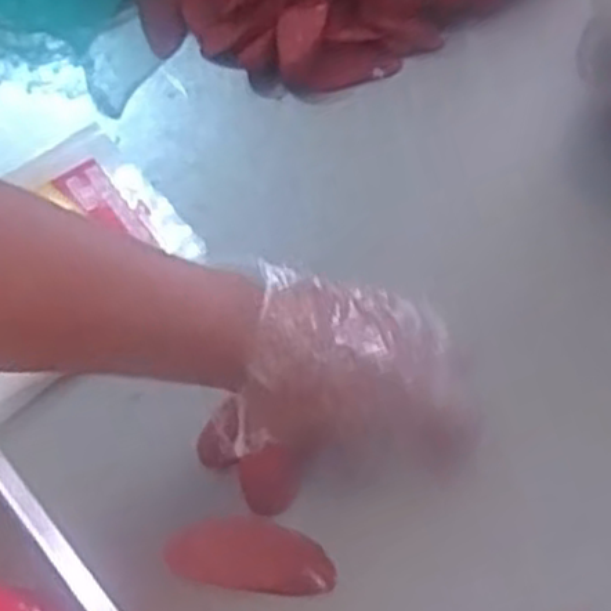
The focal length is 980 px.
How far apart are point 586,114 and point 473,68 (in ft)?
0.348

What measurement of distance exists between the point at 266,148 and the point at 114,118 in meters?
0.125

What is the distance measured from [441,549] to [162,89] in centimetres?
43.8

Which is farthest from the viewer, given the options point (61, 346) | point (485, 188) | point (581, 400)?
point (485, 188)

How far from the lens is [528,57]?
30.59 inches

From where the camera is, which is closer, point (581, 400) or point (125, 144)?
point (581, 400)

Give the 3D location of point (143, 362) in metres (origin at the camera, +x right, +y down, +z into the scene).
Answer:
(-0.083, 0.030, 0.526)

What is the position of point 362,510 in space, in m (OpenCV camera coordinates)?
(0.041, 0.147, 0.695)

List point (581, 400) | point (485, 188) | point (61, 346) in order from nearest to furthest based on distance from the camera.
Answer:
point (61, 346)
point (581, 400)
point (485, 188)

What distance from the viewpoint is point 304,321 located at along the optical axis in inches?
22.63

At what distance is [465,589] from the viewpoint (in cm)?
64.4

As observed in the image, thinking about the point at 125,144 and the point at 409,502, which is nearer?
the point at 409,502

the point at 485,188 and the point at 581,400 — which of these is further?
the point at 485,188

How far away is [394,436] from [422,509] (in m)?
0.091

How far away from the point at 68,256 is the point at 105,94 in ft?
1.313

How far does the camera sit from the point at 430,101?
0.804 meters

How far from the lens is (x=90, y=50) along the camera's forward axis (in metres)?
0.855

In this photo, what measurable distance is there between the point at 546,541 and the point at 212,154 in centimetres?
41.0

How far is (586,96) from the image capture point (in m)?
0.749

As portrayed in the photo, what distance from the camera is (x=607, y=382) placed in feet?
2.273

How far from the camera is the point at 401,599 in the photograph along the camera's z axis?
0.652 m

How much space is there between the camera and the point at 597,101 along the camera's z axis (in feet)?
2.444

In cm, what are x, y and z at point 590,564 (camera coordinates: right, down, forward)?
(18.9, 17.2, 62.6)
